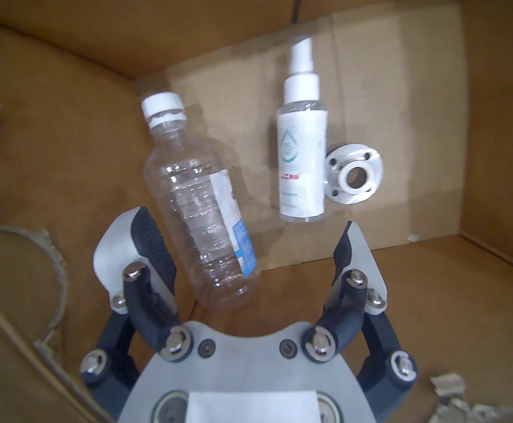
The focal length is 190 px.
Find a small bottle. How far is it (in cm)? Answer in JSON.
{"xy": [303, 116], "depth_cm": 14.6}
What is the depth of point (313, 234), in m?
0.208
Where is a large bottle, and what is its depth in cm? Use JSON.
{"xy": [186, 176], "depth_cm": 14.0}
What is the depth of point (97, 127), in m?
0.131
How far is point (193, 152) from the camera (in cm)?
14.3
